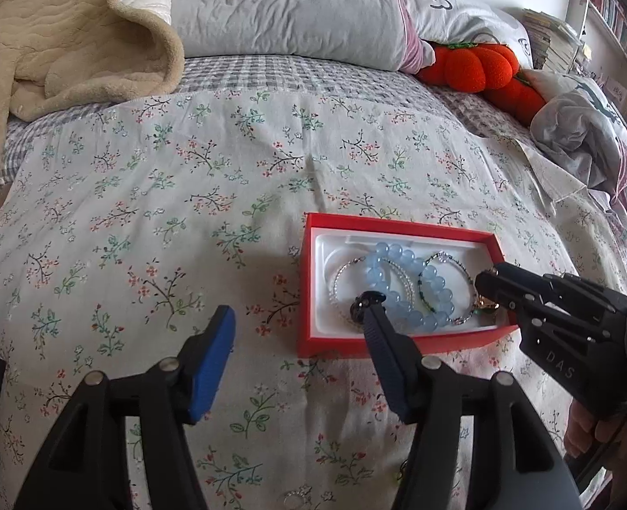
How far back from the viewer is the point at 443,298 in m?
0.18

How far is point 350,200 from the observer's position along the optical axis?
0.936 ft

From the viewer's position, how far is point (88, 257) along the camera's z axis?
0.20 metres

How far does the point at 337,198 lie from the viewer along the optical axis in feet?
0.93

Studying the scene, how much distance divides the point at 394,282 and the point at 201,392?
0.526 feet

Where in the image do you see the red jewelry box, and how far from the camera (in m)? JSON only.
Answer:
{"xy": [307, 292], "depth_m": 0.157}

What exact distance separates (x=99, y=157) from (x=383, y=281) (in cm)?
41.9

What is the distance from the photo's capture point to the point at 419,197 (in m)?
0.32

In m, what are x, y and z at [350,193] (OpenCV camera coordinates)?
(0.042, -0.068, 0.295)

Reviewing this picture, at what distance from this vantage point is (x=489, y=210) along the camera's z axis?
0.32 m

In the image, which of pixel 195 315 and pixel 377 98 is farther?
pixel 377 98

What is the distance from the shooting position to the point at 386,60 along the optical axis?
49.6 centimetres

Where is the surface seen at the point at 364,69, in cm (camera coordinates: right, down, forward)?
(13.2, -44.8, 53.5)

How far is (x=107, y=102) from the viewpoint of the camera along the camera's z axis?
11.38 inches

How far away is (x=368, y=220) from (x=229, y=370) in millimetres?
150

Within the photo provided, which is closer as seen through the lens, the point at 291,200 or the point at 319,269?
the point at 319,269

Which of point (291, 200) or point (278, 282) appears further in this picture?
point (291, 200)

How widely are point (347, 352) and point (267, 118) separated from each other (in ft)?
1.00
